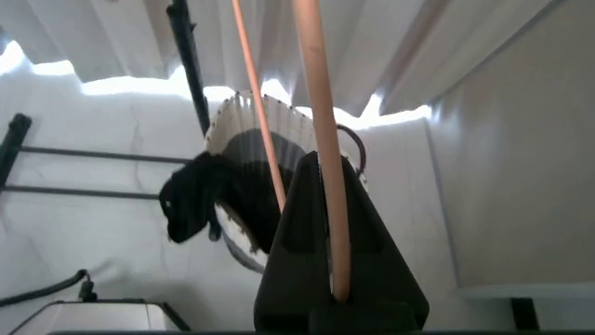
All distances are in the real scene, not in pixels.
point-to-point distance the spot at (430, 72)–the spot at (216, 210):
93.9cm
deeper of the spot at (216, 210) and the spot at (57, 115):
the spot at (57, 115)
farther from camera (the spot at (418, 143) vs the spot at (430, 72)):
the spot at (418, 143)
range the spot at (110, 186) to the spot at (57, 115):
34.9cm
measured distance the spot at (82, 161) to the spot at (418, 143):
134.1cm
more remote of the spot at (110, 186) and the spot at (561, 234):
the spot at (110, 186)
